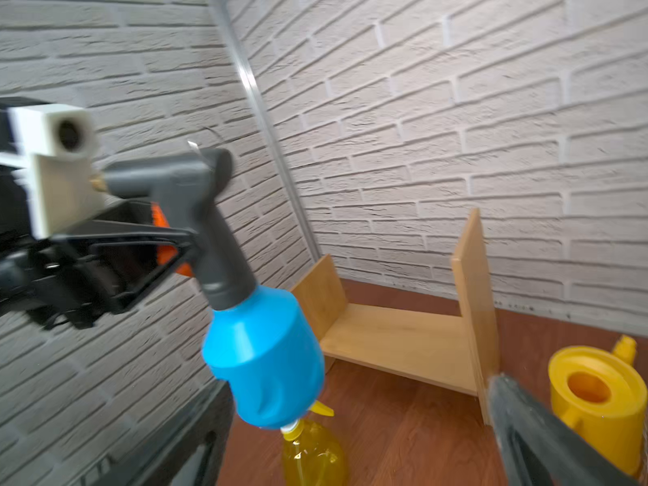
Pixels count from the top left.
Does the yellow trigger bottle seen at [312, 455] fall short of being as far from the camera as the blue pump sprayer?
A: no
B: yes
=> A
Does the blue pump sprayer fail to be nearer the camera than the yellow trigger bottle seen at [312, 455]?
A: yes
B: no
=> B
